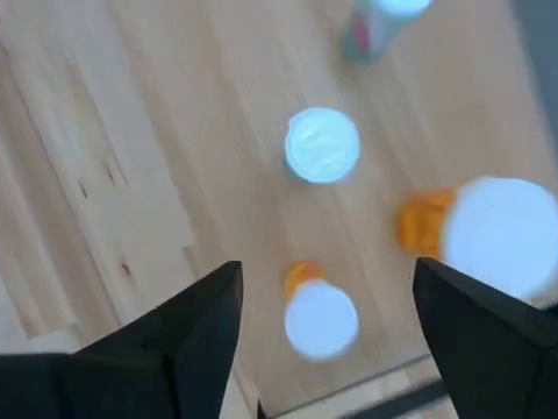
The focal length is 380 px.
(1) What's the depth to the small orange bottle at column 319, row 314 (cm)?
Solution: 13.2 cm
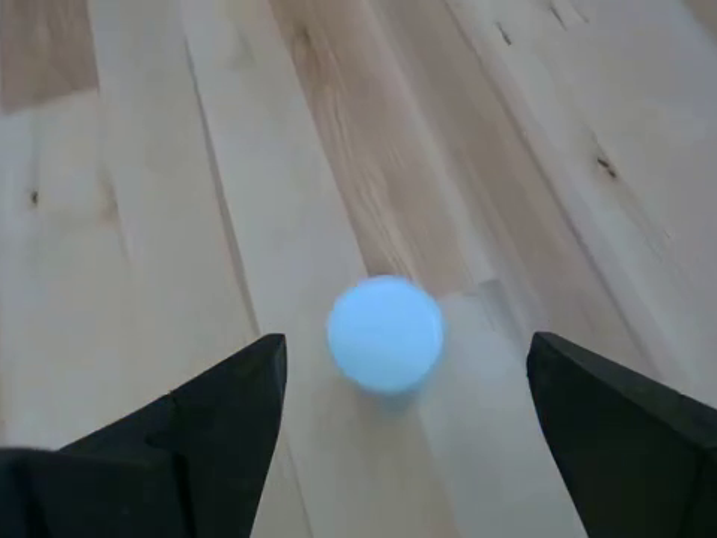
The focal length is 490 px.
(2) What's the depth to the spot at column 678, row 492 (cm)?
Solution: 6.1 cm
